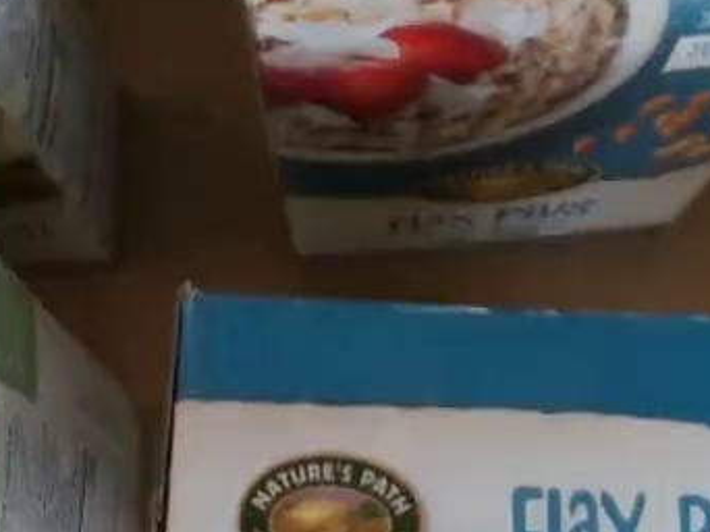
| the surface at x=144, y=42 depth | 433 millimeters |
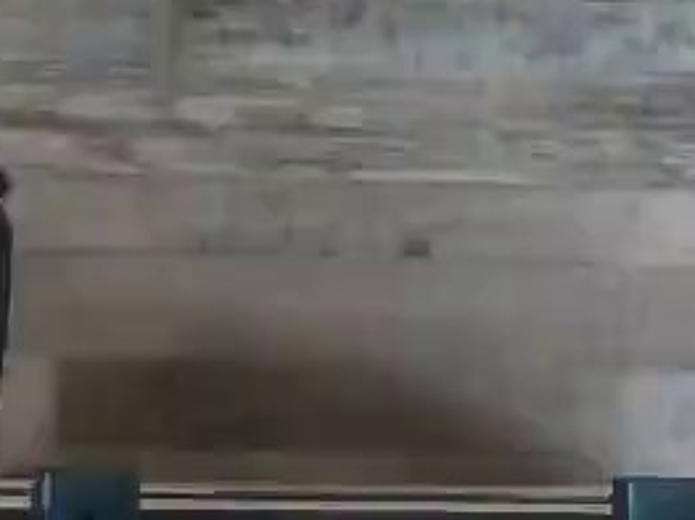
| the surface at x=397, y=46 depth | 989 millimeters |
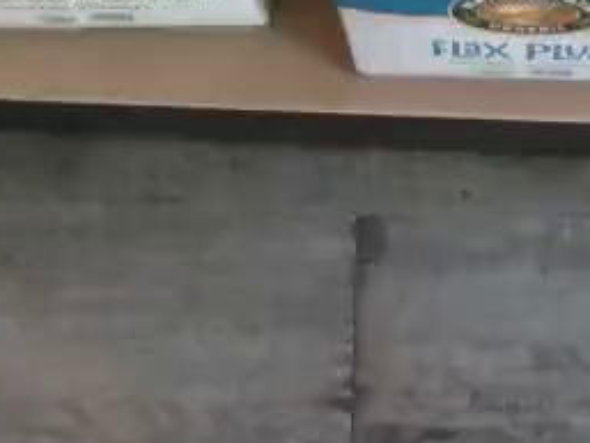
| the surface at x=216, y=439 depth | 588 millimeters |
